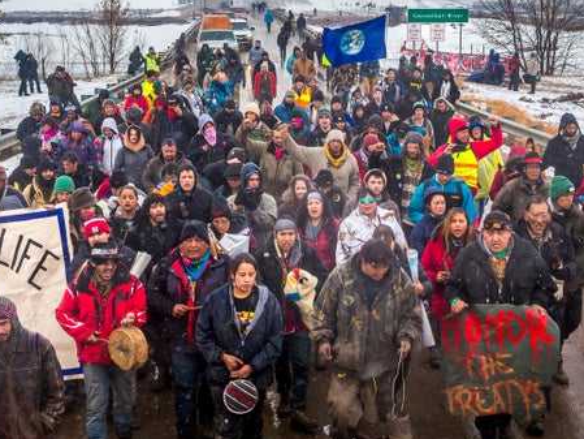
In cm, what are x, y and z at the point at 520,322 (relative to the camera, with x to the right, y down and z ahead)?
(178, 80, 504)

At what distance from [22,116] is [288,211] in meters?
19.1

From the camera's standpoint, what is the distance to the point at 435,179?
7388 millimetres

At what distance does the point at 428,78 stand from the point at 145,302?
13.5 metres

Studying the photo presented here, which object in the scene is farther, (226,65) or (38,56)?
(38,56)

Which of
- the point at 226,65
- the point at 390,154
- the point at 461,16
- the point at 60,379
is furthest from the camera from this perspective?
the point at 461,16

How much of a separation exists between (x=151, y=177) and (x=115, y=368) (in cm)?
364

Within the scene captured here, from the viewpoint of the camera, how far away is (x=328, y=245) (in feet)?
21.9

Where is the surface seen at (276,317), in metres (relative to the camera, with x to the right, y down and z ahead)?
(-0.11, 0.73, 4.95)

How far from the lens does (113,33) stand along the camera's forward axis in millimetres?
41366

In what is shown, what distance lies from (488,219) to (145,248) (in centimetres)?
318

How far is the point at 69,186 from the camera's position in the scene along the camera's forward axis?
755 centimetres

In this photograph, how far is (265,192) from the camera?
9.23 meters

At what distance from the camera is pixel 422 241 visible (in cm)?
659

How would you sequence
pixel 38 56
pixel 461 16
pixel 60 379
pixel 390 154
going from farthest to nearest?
pixel 38 56 → pixel 461 16 → pixel 390 154 → pixel 60 379

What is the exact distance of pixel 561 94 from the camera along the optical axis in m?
27.2

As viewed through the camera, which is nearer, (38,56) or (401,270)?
(401,270)

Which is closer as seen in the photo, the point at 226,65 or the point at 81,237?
the point at 81,237

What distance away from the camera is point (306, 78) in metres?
17.9

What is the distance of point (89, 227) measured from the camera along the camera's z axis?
5111mm

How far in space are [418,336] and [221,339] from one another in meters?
1.44

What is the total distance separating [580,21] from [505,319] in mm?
82049

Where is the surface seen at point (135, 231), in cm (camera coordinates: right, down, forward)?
(-147, 11, 629)
